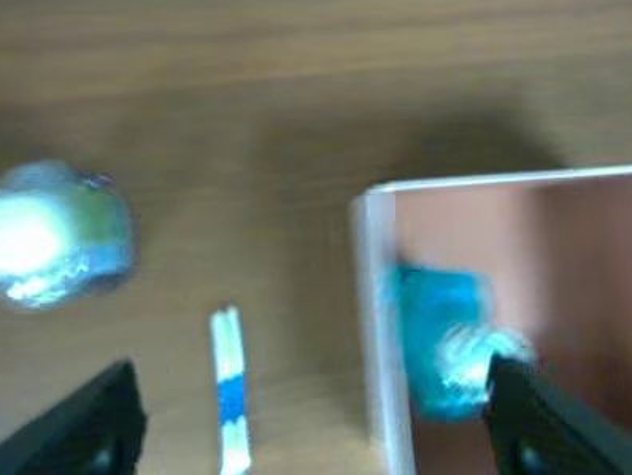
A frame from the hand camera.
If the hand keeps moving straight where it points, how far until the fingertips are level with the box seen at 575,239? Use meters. 0.285
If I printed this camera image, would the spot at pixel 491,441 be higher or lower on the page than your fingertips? lower
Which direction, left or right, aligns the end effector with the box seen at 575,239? right
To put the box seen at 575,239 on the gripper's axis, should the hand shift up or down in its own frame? down
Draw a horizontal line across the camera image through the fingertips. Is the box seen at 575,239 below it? no
